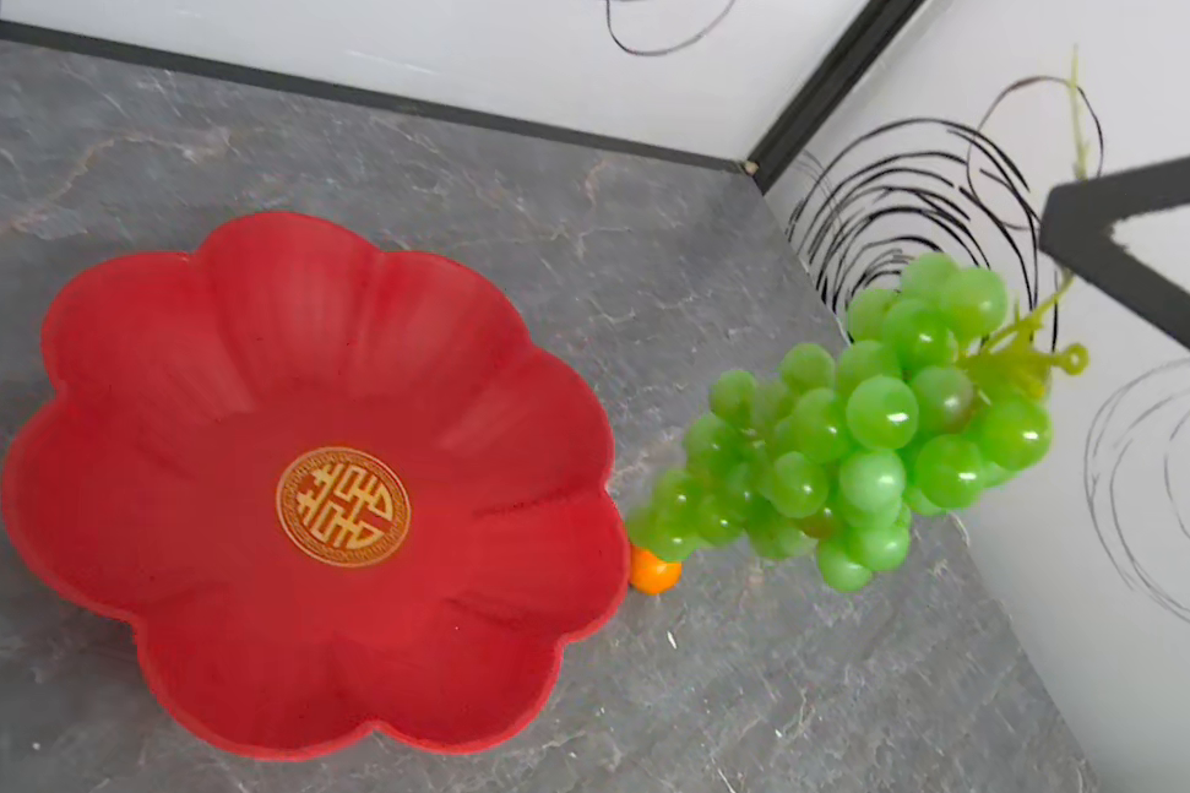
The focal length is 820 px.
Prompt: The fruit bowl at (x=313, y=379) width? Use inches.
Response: Roughly 9.8 in.

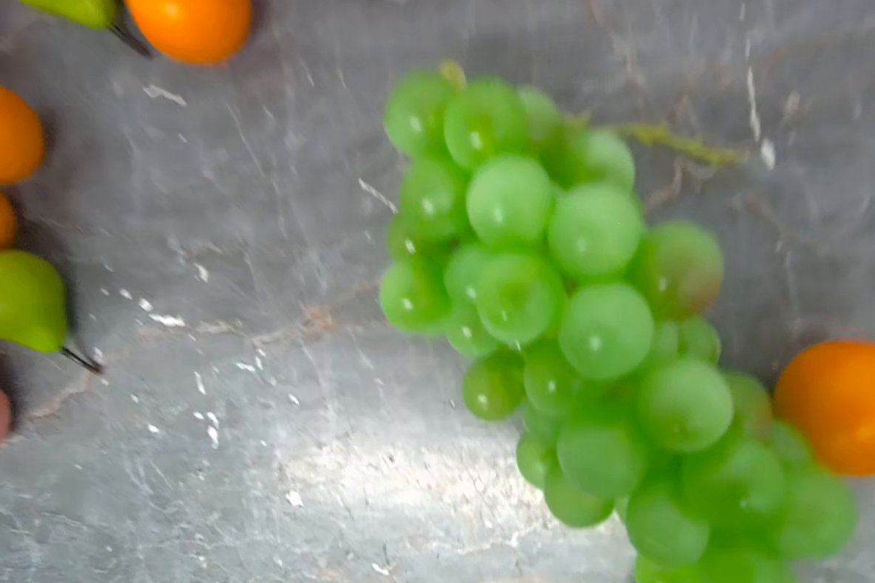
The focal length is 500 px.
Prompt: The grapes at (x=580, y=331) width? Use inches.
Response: Roughly 0.7 in.

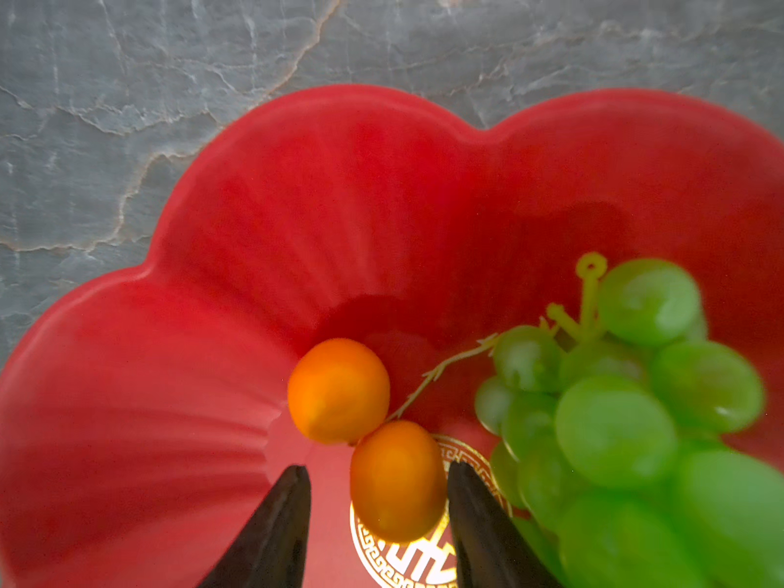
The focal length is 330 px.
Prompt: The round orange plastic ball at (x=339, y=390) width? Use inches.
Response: Roughly 1.3 in.

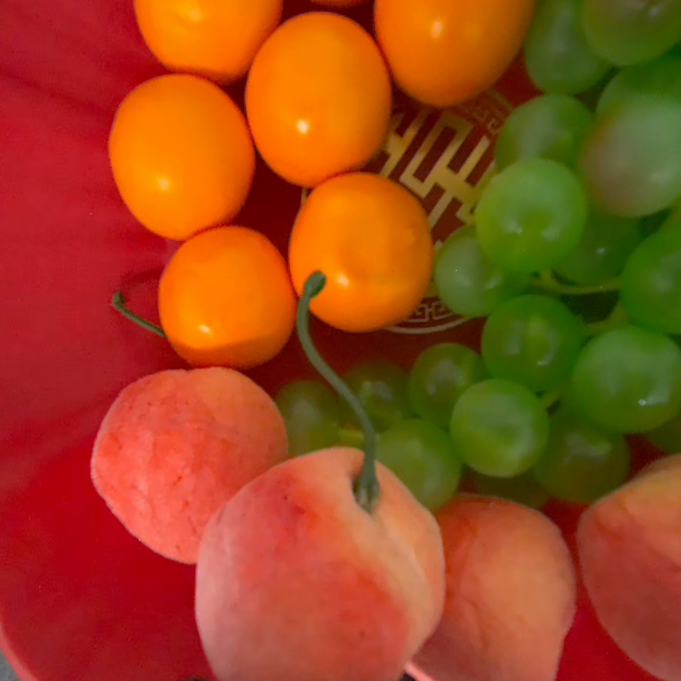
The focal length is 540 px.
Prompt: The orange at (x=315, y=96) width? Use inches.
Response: Roughly 1.2 in.

